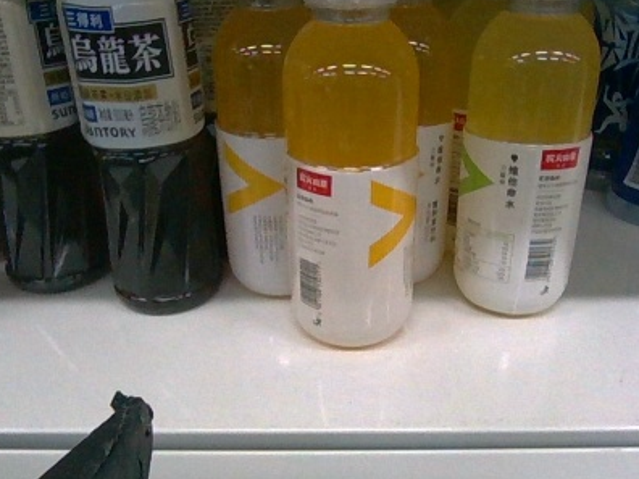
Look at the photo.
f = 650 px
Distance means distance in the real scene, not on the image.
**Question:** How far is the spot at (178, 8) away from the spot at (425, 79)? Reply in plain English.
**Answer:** Estimated: 5.0 inches.

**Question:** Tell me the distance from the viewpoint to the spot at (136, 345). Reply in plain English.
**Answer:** Somewhere near 13.8 inches.

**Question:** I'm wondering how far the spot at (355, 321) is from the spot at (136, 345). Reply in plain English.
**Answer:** 4.7 inches or so.

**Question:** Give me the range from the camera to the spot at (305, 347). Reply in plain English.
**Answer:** Depth: 13.5 inches.

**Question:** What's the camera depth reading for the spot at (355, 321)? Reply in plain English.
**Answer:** The camera is 13.1 inches from the spot at (355, 321).

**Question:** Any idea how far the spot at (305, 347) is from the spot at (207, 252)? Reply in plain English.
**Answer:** Estimated: 3.2 inches.

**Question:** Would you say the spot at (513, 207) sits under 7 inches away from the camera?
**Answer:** No

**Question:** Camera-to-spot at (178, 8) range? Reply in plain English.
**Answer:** Around 12.8 inches.

